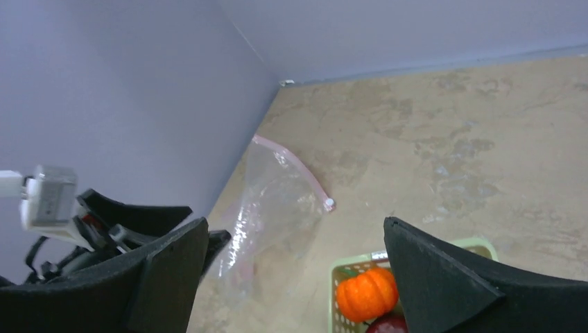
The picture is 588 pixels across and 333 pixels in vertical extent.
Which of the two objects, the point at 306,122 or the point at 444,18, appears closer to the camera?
the point at 444,18

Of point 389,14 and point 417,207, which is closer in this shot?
point 417,207

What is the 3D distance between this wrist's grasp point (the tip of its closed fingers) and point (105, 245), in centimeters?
21.4

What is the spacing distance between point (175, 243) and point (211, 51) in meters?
0.778

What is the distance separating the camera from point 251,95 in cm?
89.0

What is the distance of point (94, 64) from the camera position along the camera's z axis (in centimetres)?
59.8

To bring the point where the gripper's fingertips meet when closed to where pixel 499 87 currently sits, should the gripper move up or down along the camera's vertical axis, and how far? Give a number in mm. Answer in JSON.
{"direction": "up", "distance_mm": 172}

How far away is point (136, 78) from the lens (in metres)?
0.656

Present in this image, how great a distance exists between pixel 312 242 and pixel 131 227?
0.321 m

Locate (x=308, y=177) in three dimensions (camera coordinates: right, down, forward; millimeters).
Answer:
(18, 14, 653)

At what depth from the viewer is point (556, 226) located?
1.240 ft

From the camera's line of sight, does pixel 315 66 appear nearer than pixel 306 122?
No

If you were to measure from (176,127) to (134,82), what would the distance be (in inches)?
5.24

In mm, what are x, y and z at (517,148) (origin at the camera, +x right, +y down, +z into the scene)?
(333, -35, 455)

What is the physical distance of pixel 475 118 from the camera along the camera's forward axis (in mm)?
519

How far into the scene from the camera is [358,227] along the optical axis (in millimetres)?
532

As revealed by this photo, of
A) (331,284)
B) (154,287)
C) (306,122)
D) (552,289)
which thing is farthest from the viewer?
(306,122)

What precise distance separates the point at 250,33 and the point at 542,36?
653 millimetres

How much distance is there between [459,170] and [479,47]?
268 millimetres

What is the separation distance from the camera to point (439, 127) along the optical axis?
55.0 centimetres

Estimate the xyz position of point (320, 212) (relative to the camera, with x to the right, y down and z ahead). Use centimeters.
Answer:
(4.1, 8.2, 59.5)

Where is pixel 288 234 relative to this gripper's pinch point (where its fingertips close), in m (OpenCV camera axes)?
(-0.021, 0.103, 0.461)

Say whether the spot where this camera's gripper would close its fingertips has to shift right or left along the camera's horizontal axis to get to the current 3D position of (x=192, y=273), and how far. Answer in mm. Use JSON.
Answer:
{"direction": "left", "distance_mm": 41}

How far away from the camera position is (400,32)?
2.046ft

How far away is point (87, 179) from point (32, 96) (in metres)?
0.175

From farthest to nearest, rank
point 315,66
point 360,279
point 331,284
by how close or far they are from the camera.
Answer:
point 315,66
point 331,284
point 360,279

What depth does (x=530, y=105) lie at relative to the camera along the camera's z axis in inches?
18.86
